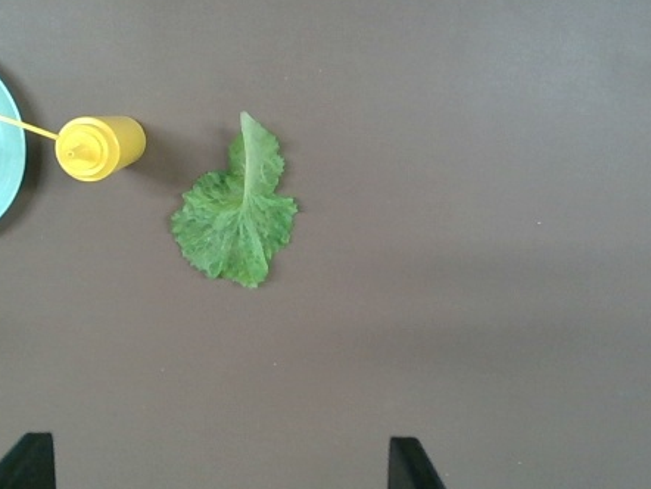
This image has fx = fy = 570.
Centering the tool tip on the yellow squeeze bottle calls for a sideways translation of 105 mm left.
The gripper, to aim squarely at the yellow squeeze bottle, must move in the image up.
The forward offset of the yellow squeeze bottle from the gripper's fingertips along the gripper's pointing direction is 268 mm.
